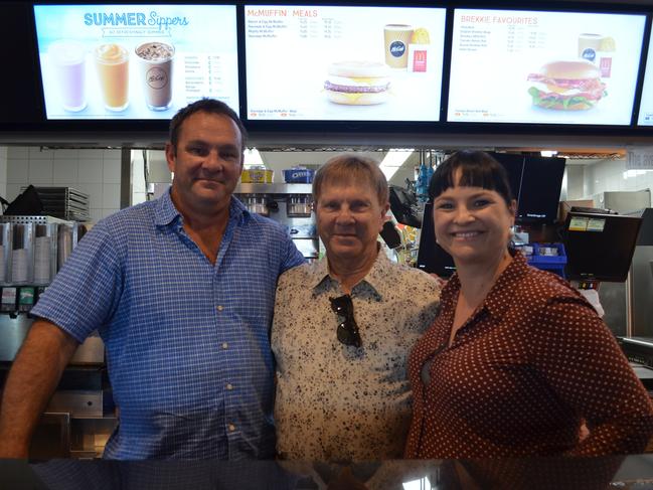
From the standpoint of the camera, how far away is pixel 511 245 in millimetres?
2695

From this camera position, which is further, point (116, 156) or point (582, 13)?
point (116, 156)

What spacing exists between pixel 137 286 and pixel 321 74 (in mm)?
1608

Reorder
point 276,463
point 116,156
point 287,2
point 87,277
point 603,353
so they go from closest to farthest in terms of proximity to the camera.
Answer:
point 276,463 < point 603,353 < point 87,277 < point 287,2 < point 116,156

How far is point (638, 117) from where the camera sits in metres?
2.90

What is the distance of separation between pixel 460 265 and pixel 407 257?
2286mm

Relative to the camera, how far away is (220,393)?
158 cm

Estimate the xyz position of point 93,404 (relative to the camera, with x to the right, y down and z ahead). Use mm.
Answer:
(-1194, 818, 2809)

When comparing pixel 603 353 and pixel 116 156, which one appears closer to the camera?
pixel 603 353

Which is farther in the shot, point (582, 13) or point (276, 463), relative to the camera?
point (582, 13)

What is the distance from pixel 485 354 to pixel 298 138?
1.86m

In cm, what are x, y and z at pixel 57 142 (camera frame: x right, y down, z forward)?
(-142, -54, 290)

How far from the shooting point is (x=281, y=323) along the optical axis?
5.65 feet

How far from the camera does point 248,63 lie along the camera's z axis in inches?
109

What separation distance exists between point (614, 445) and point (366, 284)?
80 centimetres

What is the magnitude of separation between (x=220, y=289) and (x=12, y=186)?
6.65 metres

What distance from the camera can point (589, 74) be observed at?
112 inches

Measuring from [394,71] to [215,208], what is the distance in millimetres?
1468

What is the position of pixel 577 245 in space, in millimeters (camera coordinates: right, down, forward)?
(1347, 0, 2953)

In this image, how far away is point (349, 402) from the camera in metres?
1.57

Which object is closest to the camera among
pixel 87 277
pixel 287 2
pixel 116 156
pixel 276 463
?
pixel 276 463

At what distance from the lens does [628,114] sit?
2.90 metres

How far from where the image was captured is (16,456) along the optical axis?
1368mm
